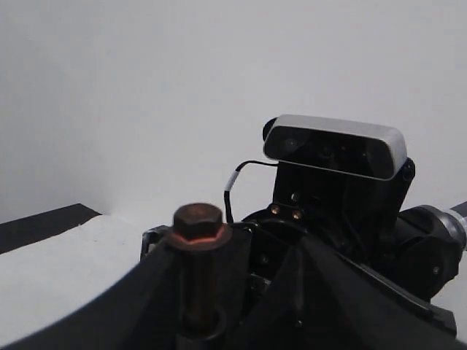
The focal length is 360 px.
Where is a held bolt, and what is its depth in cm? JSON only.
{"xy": [198, 228], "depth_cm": 10.5}
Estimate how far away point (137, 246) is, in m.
0.745
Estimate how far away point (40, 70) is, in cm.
80.7
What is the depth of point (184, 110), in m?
0.733
